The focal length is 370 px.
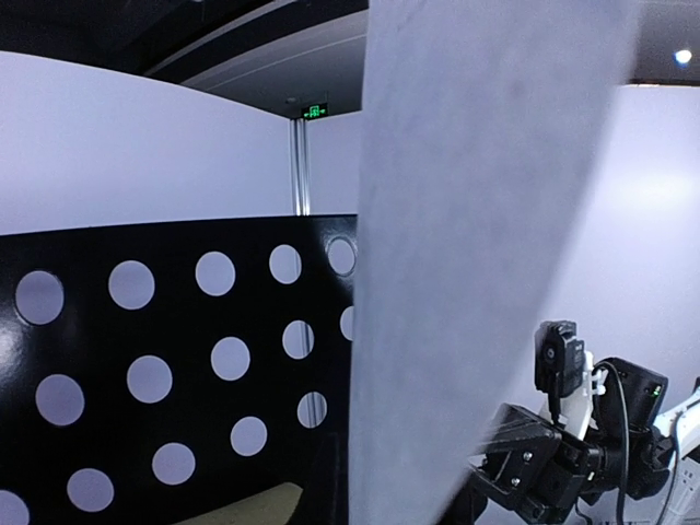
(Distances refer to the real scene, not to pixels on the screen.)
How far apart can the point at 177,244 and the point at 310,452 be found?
0.140m

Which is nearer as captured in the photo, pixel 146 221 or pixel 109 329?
pixel 109 329

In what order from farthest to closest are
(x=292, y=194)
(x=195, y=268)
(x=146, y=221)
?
(x=292, y=194) → (x=146, y=221) → (x=195, y=268)

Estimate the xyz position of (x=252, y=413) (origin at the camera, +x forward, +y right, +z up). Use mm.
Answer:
(178, -49, -81)

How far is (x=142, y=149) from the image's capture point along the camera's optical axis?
483 millimetres

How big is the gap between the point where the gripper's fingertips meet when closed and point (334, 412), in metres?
0.136

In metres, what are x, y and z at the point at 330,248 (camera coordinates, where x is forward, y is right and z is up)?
(0.244, -0.010, 0.006)

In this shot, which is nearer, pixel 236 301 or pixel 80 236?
pixel 80 236

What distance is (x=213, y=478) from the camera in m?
0.152

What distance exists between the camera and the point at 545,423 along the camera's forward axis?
0.771 feet

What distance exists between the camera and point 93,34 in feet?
8.054

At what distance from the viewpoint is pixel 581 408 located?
8.76 inches

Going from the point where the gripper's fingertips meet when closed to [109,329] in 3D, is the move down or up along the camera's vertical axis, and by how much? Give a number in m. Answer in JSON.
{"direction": "up", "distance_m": 0.022}

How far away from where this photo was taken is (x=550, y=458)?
0.212 metres

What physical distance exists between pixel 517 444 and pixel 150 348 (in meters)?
0.232

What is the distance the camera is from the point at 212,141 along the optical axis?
61.1cm

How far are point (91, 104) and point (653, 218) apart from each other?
91.1cm

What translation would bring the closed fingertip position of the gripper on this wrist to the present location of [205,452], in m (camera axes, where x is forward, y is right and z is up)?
(0.059, -0.068, -0.041)

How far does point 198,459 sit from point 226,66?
3.197m

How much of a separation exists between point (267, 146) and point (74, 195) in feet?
1.415

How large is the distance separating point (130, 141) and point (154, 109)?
7.1cm

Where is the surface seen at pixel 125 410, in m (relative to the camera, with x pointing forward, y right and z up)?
(0.129, -0.093, -0.065)

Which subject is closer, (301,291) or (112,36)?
(301,291)

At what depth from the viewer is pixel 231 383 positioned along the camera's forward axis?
0.173 meters

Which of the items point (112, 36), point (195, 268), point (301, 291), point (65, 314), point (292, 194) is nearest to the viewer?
point (65, 314)

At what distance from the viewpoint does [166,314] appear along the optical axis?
6.05 inches

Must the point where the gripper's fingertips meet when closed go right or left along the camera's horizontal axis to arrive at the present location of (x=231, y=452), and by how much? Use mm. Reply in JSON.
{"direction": "left", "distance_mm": 58}
